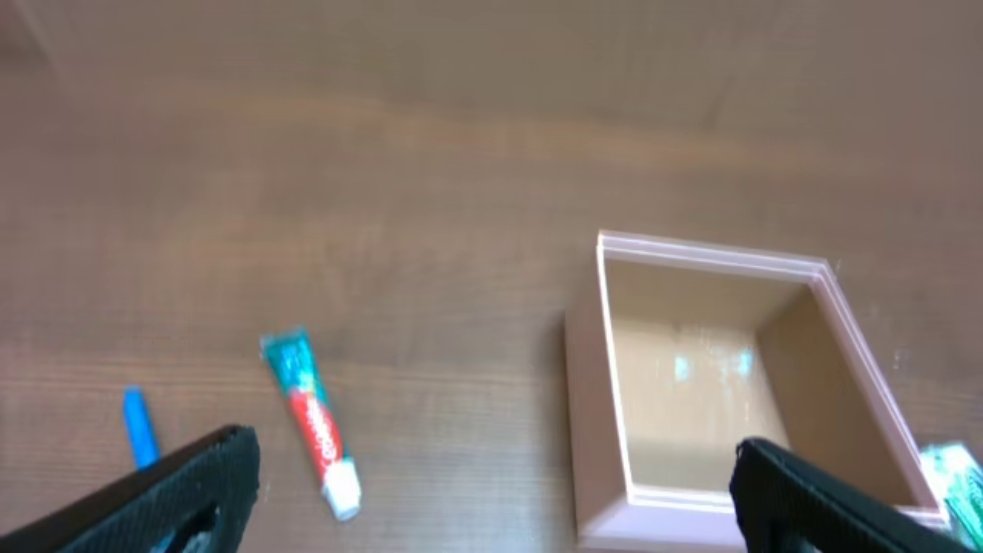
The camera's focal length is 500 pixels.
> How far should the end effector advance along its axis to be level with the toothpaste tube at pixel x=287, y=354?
240 mm
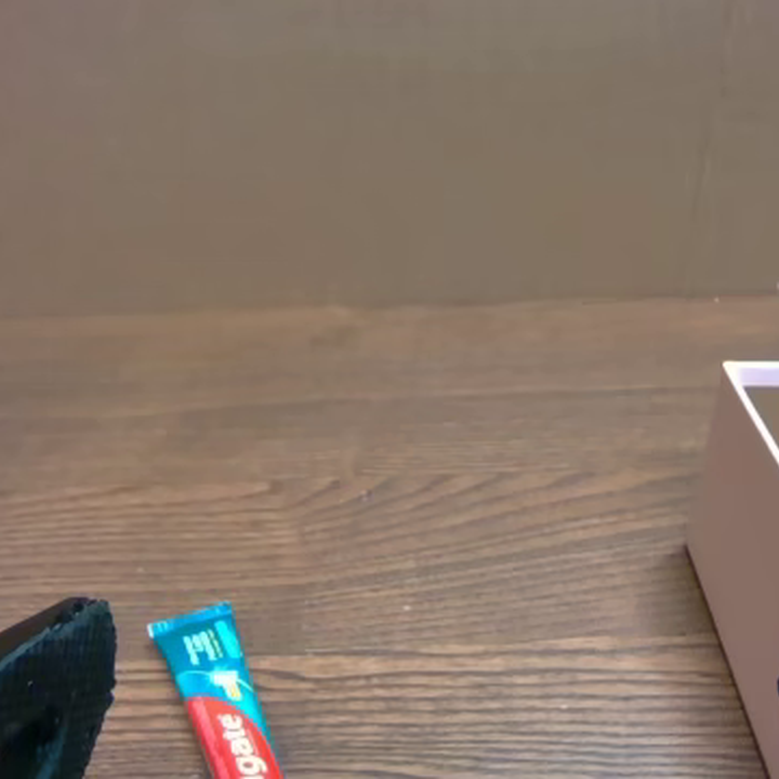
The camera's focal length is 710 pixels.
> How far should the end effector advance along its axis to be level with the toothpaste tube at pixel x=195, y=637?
145 mm
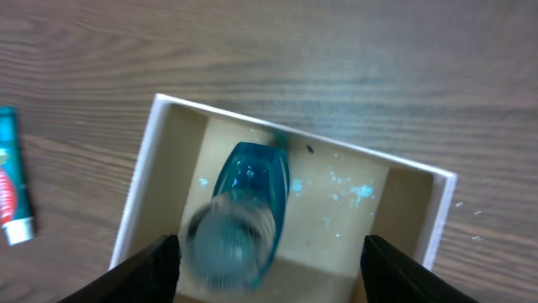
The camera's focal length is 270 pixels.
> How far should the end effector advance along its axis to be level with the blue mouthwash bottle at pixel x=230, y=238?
33 mm
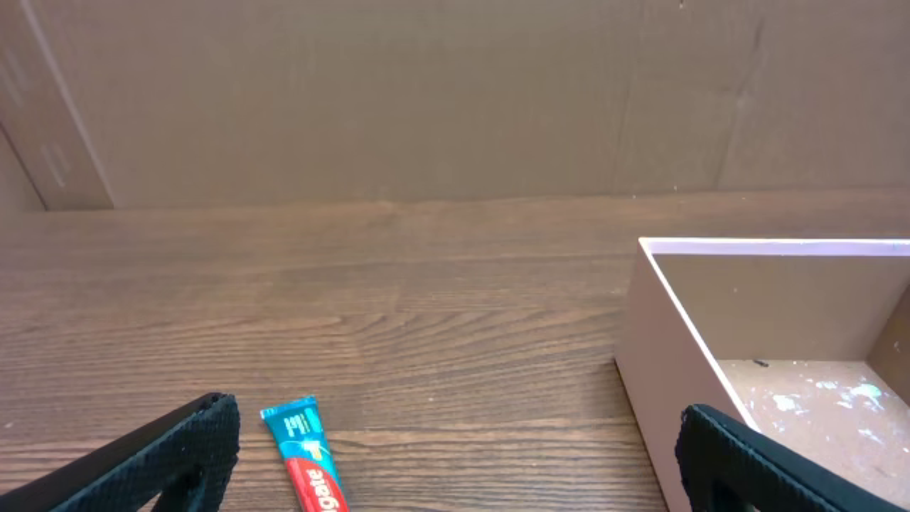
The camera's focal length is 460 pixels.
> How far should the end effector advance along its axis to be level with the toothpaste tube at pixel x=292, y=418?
145 mm
